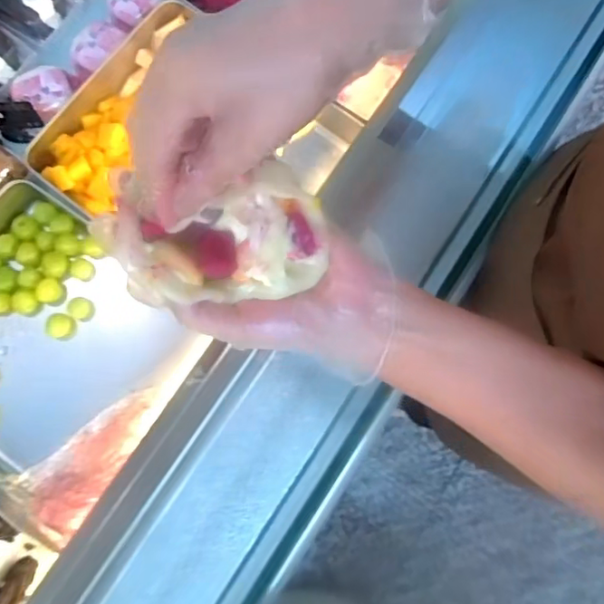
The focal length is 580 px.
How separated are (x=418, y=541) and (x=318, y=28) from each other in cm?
130.5

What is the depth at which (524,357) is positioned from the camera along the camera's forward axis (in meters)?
0.332

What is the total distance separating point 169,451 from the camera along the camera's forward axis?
1.865 feet

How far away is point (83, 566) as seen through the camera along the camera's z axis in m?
0.556

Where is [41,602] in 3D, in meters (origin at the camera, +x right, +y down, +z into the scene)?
(-0.232, 0.262, 0.559)

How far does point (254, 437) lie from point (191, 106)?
15.33 inches

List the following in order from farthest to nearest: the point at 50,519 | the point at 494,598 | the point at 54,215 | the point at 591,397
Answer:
the point at 494,598, the point at 54,215, the point at 50,519, the point at 591,397

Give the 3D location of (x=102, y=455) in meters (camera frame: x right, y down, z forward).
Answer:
(-0.232, 0.172, 0.705)

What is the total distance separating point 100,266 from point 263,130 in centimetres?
54.4

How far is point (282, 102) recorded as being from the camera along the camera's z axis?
244 millimetres

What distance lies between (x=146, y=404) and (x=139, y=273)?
0.429 metres

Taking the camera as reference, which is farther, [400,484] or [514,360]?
[400,484]

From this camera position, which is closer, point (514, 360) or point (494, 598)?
point (514, 360)

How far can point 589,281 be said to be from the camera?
32.8 centimetres

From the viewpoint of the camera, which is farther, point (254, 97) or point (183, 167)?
point (183, 167)

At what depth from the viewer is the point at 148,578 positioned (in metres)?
0.546

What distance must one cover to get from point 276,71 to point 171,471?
42.7 cm

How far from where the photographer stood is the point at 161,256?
1.056 ft

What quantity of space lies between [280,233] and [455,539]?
121.8cm

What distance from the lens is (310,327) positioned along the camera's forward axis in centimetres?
32.9

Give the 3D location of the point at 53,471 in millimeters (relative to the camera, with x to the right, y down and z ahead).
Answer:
(-286, 189, 701)

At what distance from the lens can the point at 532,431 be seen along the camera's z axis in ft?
1.051

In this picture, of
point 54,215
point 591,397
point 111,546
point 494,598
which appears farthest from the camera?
point 494,598
